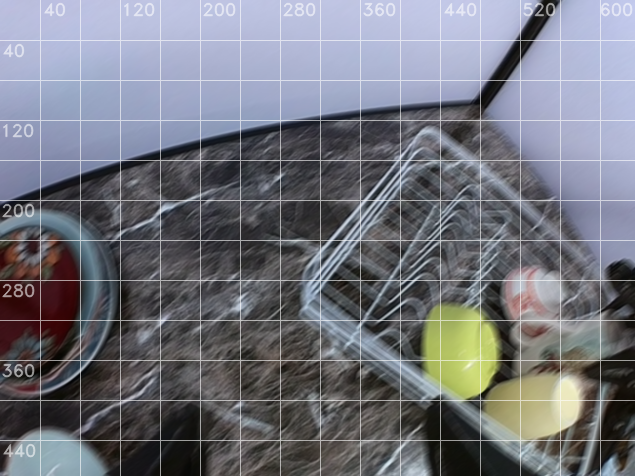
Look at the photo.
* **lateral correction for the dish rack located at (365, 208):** Right
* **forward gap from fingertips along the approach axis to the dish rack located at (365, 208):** 0.396 meters
